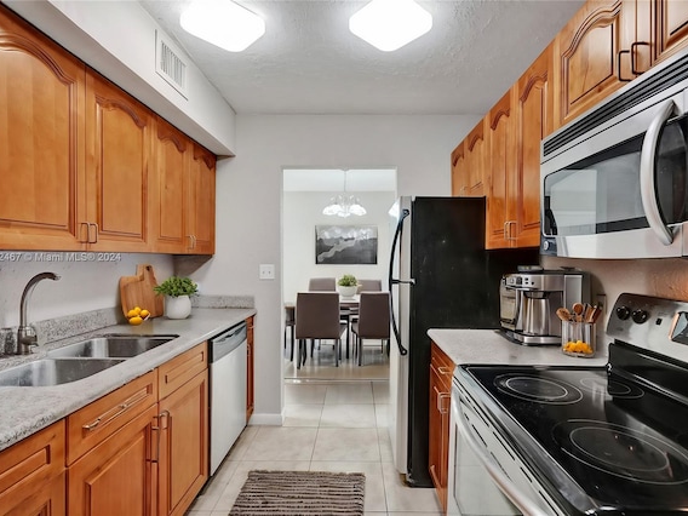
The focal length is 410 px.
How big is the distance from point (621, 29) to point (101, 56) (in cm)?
176

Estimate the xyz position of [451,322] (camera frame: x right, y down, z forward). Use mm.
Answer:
(596, 359, 2254)

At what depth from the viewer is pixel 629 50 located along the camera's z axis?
107cm

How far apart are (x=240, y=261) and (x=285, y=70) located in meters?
1.44

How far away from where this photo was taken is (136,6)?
5.63 ft

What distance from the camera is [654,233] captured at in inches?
35.0

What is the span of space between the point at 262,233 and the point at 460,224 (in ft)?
5.11

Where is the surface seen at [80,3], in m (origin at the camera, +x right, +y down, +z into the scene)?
(-0.87, -0.84, 1.38)

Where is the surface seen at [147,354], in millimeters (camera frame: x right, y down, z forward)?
(-799, 392, 1685)

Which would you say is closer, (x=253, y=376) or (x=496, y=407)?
(x=496, y=407)

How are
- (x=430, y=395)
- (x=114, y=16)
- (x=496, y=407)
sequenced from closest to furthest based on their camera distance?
(x=496, y=407)
(x=114, y=16)
(x=430, y=395)

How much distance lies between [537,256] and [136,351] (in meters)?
2.20

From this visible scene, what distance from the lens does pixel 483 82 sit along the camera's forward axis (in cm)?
251

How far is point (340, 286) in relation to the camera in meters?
5.58

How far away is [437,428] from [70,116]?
211cm

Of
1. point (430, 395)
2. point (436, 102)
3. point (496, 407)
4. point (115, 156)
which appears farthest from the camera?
point (436, 102)

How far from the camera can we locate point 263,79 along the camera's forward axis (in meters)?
2.50

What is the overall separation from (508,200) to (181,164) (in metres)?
1.93

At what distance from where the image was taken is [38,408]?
1.07 metres

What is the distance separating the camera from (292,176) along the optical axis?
568cm

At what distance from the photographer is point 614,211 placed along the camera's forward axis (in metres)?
1.07

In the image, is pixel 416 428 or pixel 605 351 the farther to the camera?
pixel 416 428

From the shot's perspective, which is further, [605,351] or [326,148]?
[326,148]
